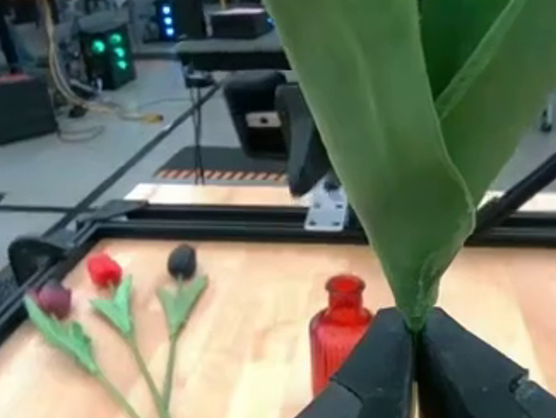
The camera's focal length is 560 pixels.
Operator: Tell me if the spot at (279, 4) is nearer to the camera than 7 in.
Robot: Yes.
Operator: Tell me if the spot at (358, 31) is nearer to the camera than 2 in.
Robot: No.
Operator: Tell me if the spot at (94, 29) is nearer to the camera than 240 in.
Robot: Yes.
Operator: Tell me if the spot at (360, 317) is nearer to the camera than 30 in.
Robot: Yes.
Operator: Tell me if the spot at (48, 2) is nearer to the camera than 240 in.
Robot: Yes.
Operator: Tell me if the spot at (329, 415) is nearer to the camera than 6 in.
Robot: Yes.
